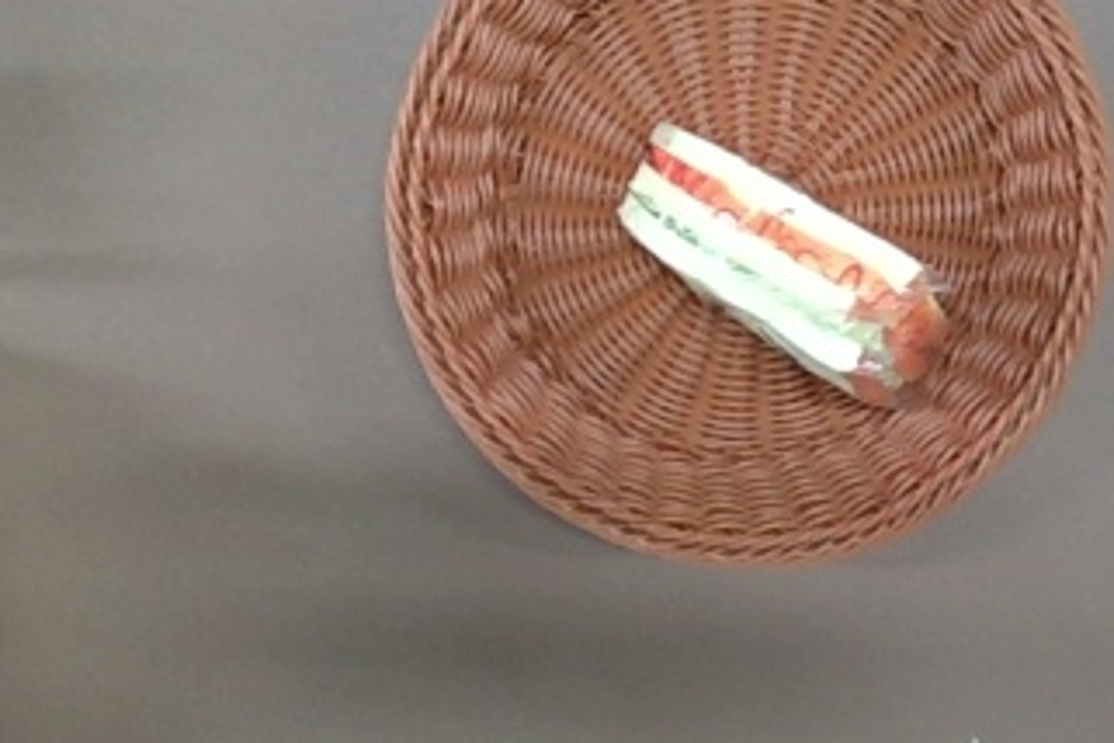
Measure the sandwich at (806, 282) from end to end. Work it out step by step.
True size ≈ 14.3 cm
Opposite edges: (629, 181), (933, 355)
Size in pixels = √((933 - 629)² + (355 - 181)²) = 350 px
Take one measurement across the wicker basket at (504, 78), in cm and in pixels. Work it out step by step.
True size ≈ 29.0 cm
Opposite edges: (386, 199), (1108, 199)
Size in pixels = 1108 - 386 = 722 px
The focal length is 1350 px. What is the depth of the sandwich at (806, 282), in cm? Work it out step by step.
Distance from the camera = focal length × true size / size in pixels = 1350 × 14.3 / 350 = 55.2 cm
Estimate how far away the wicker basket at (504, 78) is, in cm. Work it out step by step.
Distance from the camera = focal length × true size / size in pixels = 1350 × 29.0 / 722 = 54.2 cm
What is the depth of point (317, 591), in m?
0.630
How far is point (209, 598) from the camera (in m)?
0.630
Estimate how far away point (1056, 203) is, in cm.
55.4
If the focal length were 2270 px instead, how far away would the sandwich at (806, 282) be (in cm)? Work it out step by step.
Distance from the camera = focal length × true size / size in pixels = 2270 × 14.3 / 350 = 92.7 cm
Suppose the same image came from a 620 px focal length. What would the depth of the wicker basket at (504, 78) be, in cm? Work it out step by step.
Distance from the camera = focal length × true size / size in pixels = 620 × 29.0 / 722 = 24.9 cm
